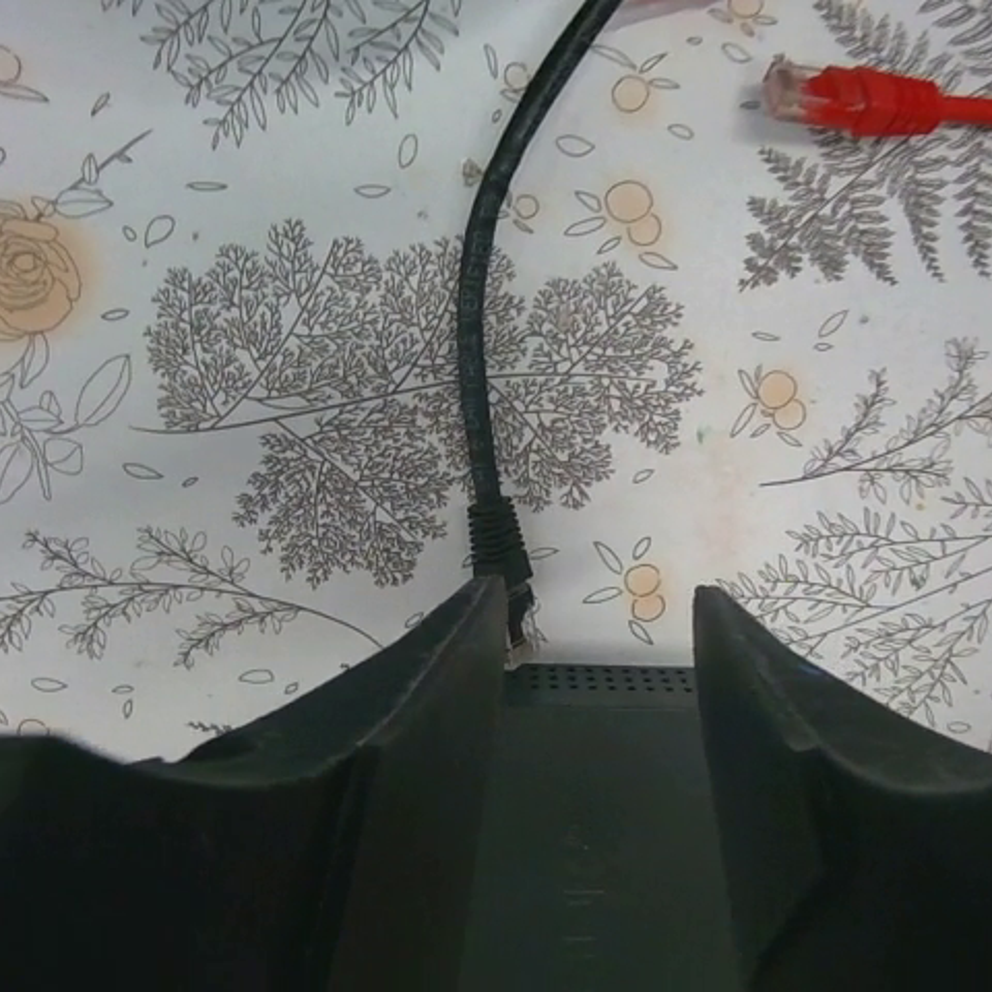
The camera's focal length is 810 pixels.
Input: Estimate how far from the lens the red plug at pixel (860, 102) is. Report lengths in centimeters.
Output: about 18.3 centimeters
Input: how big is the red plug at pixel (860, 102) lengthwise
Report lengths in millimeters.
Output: about 42 millimeters
